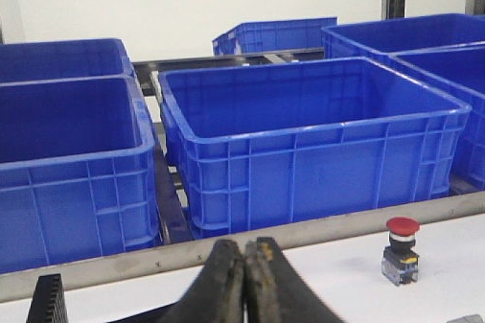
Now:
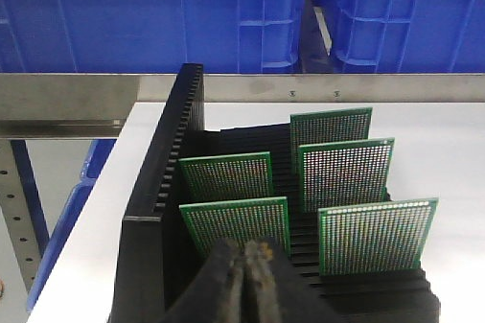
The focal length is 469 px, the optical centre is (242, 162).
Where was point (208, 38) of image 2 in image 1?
[67, 230]
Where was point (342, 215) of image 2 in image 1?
out of view
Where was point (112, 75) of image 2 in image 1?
out of view
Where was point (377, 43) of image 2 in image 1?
[226, 209]
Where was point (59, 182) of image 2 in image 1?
out of view
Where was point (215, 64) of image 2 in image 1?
[77, 251]
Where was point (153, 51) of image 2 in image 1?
[10, 250]
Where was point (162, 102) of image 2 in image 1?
[25, 299]
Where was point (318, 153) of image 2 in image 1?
out of view
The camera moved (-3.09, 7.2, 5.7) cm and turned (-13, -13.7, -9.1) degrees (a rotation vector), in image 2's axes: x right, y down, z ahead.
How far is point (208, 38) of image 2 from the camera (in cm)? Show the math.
In image 1: (67, 230)
Lens distortion: small
Without the rotation = (67, 230) rotated by (13, 13.7, 9.1) degrees = (187, 104)
Shift in y = 104 − 38 = 66 px
Pixels from centre = 104 − 162 = -58 px
Depth = (focal length × move down − pixels from centre × move ahead) ÷ shift = (469 × 7.2 − (-58) × 5.7) ÷ 66 = (3376.8 − (-330.6)) ÷ 66 = 3707.4 ÷ 66 = 56.2 cm
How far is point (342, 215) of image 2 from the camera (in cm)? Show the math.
In image 1: out of view, so can't triangulate
Depth ≈ 25.2 cm
